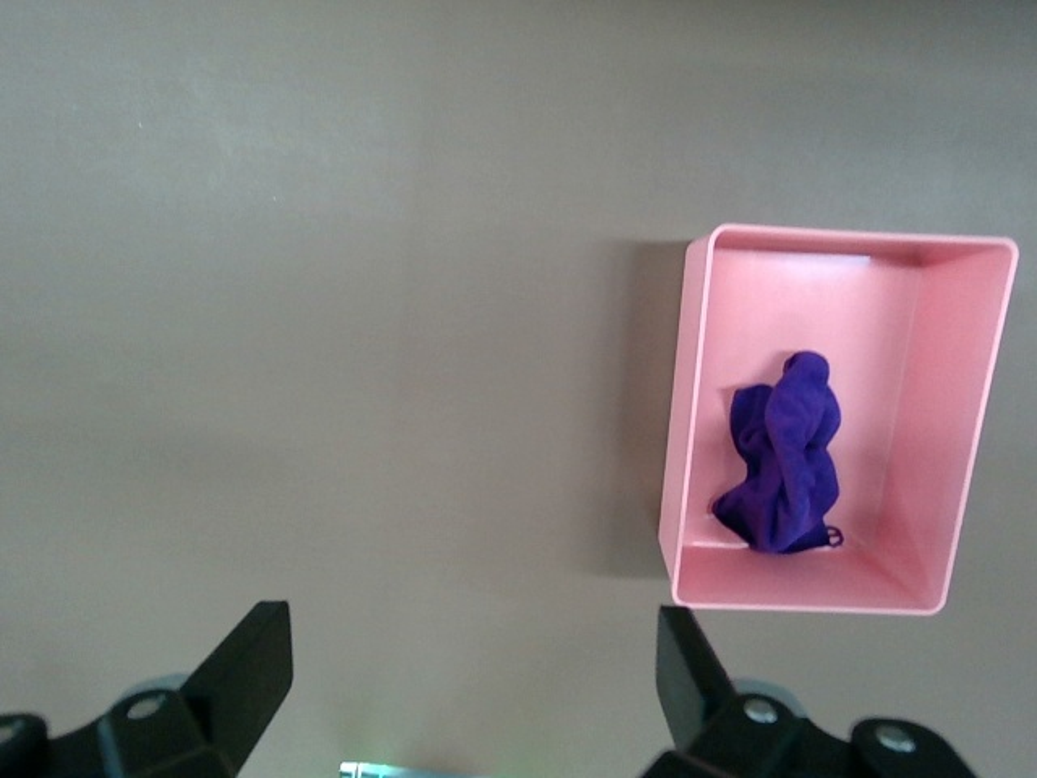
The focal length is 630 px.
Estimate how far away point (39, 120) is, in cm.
54.7
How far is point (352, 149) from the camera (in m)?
0.554
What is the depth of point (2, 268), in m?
0.574
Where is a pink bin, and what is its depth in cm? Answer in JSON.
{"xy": [955, 406], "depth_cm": 52.8}
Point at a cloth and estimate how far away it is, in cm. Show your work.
Pixel: (786, 454)
Edge pixels: (775, 383), (777, 553)
Size in pixels = sqrt((777 - 775)^2 + (553 - 383)^2) = 170 px
Physical size ≈ 15.4 cm
Distance = focal length * physical size / size in pixels = 630 * 15.4 / 170 = 57.1 cm
